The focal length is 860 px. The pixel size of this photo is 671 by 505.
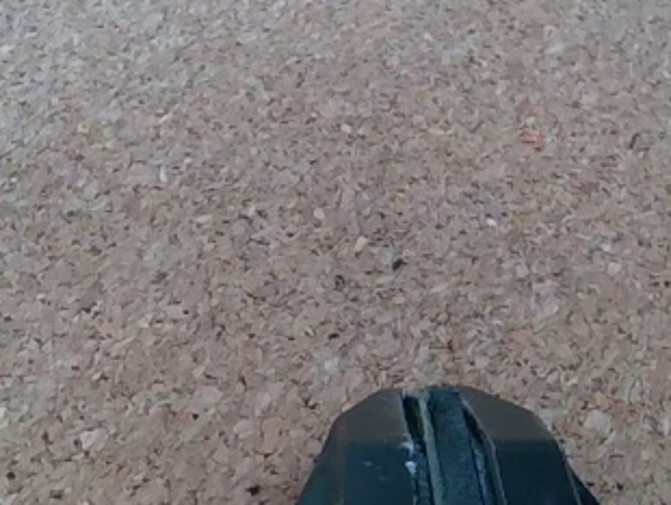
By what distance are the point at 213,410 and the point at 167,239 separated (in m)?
0.031

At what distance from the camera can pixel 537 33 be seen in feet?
0.532

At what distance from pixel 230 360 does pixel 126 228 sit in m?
0.030

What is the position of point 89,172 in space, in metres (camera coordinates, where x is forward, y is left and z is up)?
(0.139, 0.039, 0.012)

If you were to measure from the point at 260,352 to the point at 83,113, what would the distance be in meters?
0.059

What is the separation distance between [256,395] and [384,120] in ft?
0.186

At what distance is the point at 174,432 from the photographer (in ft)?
0.354

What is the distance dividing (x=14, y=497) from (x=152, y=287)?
35mm

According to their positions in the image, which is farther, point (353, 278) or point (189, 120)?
point (189, 120)

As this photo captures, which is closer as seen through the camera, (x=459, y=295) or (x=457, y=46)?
(x=459, y=295)

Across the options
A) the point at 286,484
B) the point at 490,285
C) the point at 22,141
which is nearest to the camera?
the point at 286,484

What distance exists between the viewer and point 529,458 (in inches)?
3.03

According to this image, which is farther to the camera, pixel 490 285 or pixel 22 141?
pixel 22 141

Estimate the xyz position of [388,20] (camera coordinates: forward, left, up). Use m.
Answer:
(0.165, -0.010, 0.043)

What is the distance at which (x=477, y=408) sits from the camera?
90 millimetres

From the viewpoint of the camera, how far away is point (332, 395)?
0.111 m

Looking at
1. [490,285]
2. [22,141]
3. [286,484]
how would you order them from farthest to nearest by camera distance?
[22,141] → [490,285] → [286,484]

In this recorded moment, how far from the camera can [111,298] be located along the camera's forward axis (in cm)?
12.2

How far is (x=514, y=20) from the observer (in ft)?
0.541

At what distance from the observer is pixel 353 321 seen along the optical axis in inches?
4.68

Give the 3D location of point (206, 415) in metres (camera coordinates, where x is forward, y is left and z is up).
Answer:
(0.109, 0.017, -0.021)

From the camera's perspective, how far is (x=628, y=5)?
167 millimetres

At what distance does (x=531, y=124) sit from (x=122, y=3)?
0.081m
